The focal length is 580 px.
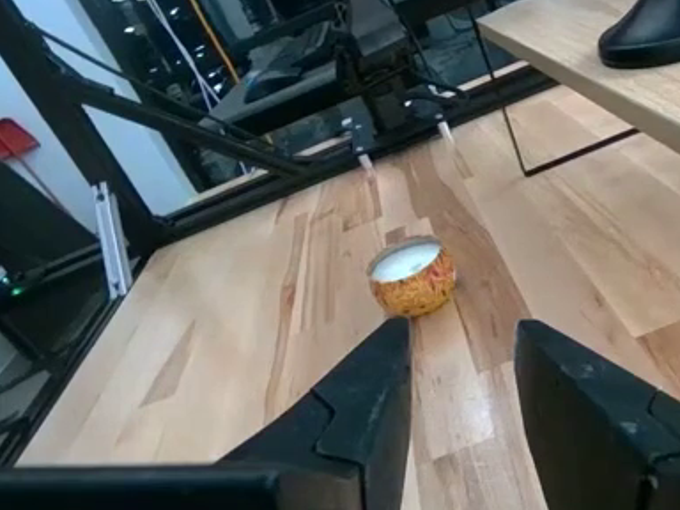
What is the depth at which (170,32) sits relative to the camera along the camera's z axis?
3.702 metres

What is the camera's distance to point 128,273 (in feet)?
2.449

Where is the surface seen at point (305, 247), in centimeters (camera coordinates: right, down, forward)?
(-3.3, -0.8, 60.4)

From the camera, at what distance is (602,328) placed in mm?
315

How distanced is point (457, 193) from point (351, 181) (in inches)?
7.56

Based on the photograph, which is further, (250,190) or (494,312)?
(250,190)

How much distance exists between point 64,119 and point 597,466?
775 mm

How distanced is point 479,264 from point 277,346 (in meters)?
0.169

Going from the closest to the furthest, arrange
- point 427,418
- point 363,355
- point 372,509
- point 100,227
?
point 372,509
point 363,355
point 427,418
point 100,227

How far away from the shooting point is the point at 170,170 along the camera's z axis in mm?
3242

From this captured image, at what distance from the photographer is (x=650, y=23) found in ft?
0.713

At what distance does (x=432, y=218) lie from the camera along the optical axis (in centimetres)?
53.1

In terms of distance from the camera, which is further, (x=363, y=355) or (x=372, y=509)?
(x=363, y=355)

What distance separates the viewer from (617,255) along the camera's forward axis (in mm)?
364

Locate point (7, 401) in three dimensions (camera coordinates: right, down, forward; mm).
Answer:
(-1664, 739, 3159)

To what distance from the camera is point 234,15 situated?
367.7 centimetres

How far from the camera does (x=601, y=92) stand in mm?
225

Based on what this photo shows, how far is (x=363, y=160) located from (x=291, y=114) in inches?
18.09

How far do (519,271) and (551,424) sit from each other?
13.03 inches

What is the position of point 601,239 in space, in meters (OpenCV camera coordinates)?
(0.185, -0.011, 0.385)

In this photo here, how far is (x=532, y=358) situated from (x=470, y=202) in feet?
1.483

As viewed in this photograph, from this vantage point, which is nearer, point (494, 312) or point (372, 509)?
point (372, 509)

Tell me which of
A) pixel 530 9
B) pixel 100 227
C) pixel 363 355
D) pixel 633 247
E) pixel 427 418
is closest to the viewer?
pixel 363 355
